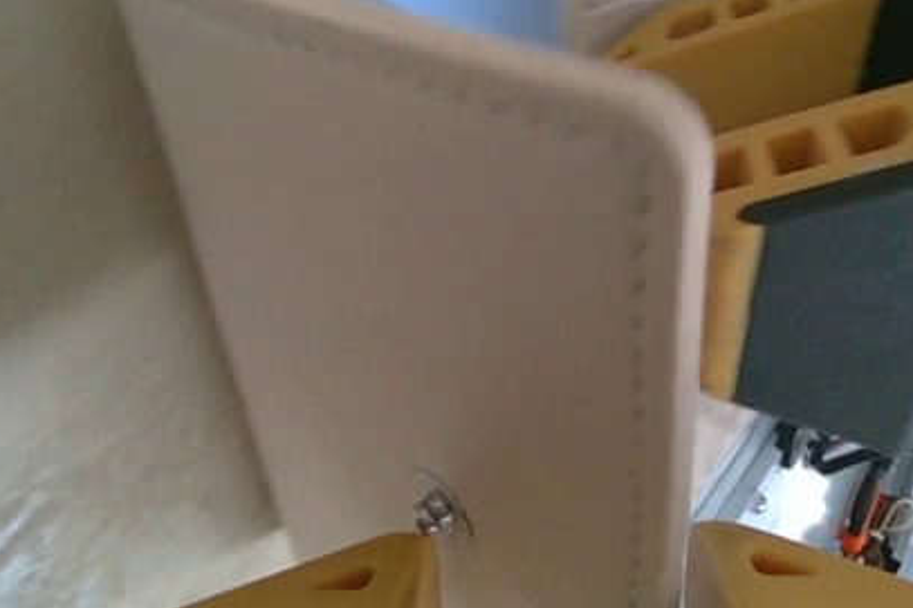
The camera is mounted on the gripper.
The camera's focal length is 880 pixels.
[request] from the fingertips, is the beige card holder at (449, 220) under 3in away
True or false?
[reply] True.
